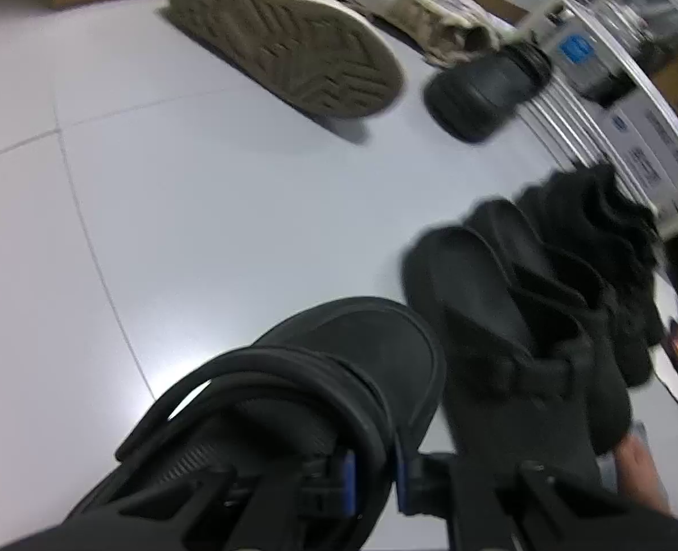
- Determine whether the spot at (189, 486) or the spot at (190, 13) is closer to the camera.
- That would be the spot at (189, 486).
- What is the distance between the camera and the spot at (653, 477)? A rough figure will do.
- That's 377 mm.
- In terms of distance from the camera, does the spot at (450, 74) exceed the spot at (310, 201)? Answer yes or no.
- Yes.
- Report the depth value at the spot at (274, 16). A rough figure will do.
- Around 331 mm.
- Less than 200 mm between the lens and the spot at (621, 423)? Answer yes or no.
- No.
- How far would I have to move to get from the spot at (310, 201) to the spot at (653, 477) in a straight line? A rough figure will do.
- 521 mm or so.
